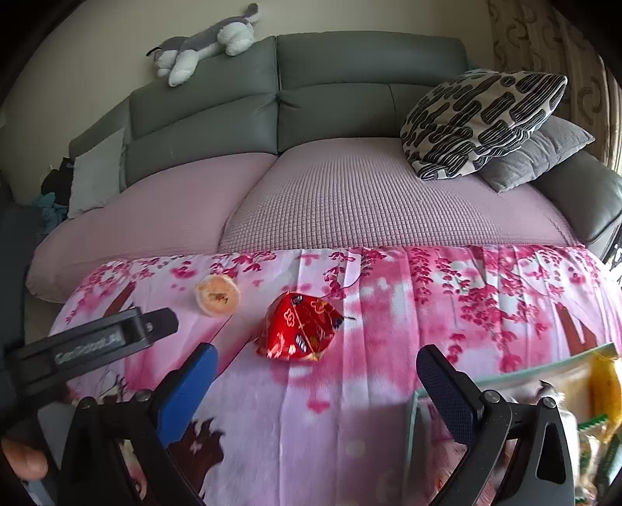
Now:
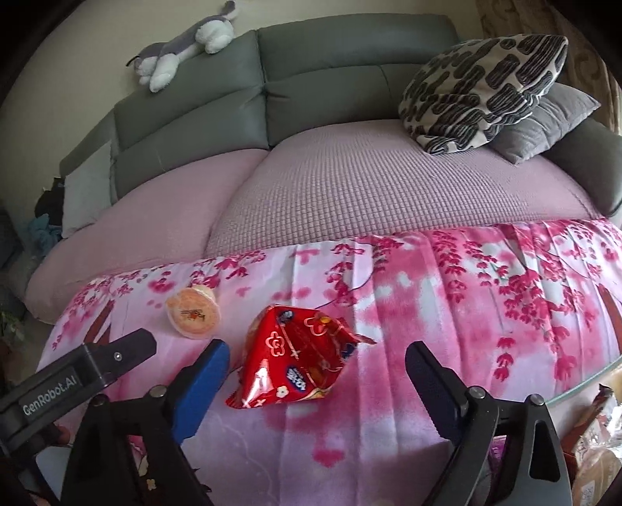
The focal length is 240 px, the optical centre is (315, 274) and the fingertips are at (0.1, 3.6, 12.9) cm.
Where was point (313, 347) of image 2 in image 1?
[314, 321]
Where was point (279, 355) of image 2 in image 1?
[291, 325]
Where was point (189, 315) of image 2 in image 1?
[215, 297]
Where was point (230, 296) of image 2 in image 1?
[247, 286]
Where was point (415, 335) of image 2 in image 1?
[386, 324]
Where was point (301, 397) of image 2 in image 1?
[304, 356]
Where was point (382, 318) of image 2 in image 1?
[363, 310]
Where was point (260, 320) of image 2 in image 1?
[279, 301]
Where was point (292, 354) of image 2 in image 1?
[299, 326]
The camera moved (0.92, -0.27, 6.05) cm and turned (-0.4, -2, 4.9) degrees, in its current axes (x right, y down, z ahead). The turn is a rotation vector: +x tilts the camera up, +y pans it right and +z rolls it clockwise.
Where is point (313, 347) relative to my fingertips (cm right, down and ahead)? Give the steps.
Match in image 1: (314, 321)
Lens distortion: small
Corrected for the turn = (314, 321) rotated by (0.4, 2, -4.9) degrees = (326, 319)
Shift in y = 319 - 347 = -28 px
Pixels from centre = 319 - 274 = 45 px
Depth = (focal length * move down - pixels from centre * move ahead) / shift = (240 * (-0.27) - 45 * 6.05) / (-28) = (-64.8 - 272.25) / (-28) = -337.05 / (-28) = 12.0 cm
Right of the camera = (x - centre x) * depth / focal length = (313 - 315) * 12.0 / 240 = -0.1 cm
Down from the camera = (y - centre y) * depth / focal length = (347 - 274) * 12.0 / 240 = 3.6 cm
From the fingertips = (right, down, depth) - fingertips = (-0.1, 3.6, 12.0) - (0.1, 3.6, 12.9) = (-0.2, 0.0, -0.9) cm
If I closed now, would that point be between the fingertips? yes
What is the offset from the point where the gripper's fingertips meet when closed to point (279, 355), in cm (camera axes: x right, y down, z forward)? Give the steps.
Match in image 1: (291, 325)
Lens distortion: too large to triangulate
Depth by eye ~ 11.2 cm
Right of the camera ~ -1.8 cm
Down from the camera ~ 4.0 cm
From the fingertips = (right, down, depth) - fingertips = (-1.8, 4.0, 11.2) - (0.1, 3.6, 12.9) = (-1.9, 0.4, -1.7) cm
If I closed now, would that point be between the fingertips? yes
